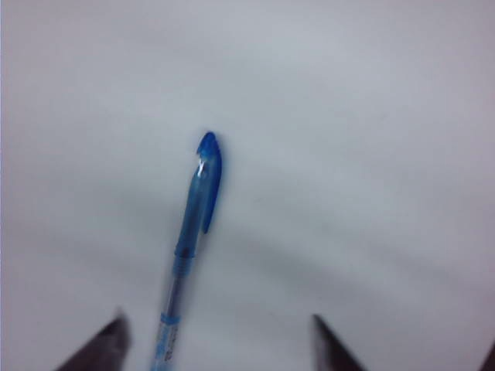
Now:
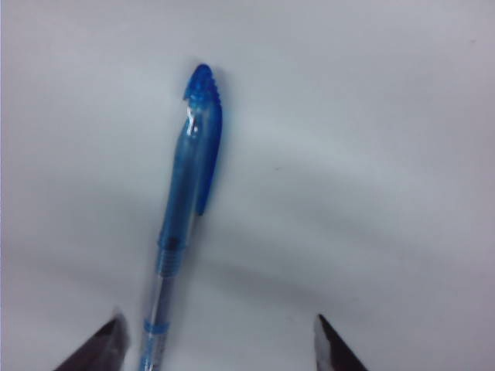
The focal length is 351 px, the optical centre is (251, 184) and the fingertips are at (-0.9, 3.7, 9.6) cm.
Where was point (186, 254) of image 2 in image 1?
[194, 261]
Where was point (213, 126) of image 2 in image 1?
[216, 170]
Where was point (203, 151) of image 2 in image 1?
[209, 186]
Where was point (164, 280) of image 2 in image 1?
[177, 280]
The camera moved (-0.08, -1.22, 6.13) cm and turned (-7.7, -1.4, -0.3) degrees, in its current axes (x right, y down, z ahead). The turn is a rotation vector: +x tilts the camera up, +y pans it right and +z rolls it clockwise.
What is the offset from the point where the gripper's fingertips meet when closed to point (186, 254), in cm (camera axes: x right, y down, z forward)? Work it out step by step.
Match in image 1: (194, 261)
Lens distortion: small
Corrected for the turn = (194, 261) rotated by (7.7, 1.4, 0.3) degrees = (204, 212)
Shift in y = 212 - 254 = -42 px
Pixels from centre = 212 - 184 = 28 px
Depth = (focal length * move down - pixels from centre * move ahead) / shift = (351 * (-1.22) - 28 * 6.13) / (-42) = (-428.22 - 171.64) / (-42) = -599.86 / (-42) = 14.3 cm
Right of the camera = (x - centre x) * depth / focal length = (186 - 251) * 14.3 / 351 = -2.6 cm
Down from the camera = (y - centre y) * depth / focal length = (254 - 184) * 14.3 / 351 = 2.9 cm
From the fingertips = (right, down, depth) - fingertips = (-2.6, 2.9, 14.3) - (-0.9, 3.7, 9.6) = (-1.7, -0.8, 4.7) cm
Between the fingers? no
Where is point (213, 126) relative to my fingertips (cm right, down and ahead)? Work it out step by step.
Match in image 1: (216, 170)
Lens distortion: small
Corrected for the turn = (216, 170) rotated by (7.7, 1.4, 0.3) degrees = (224, 122)
Shift in x = 224 - 213 = 11 px
Pixels from centre = 224 - 251 = -27 px
Depth = (focal length * move right - pixels from centre * move ahead) / shift = (351 * (-0.08) - (-27) * 6.13) / 11 = (-28.08 - (-165.51)) / 11 = 137.43 / 11 = 12.5 cm
Right of the camera = (x - centre x) * depth / focal length = (213 - 251) * 12.5 / 351 = -1.4 cm
Down from the camera = (y - centre y) * depth / focal length = (126 - 184) * 12.5 / 351 = -2.1 cm
From the fingertips = (right, down, depth) - fingertips = (-1.4, -2.1, 12.5) - (-0.9, 3.7, 9.6) = (-0.5, -5.8, 2.9) cm
Between the fingers? no
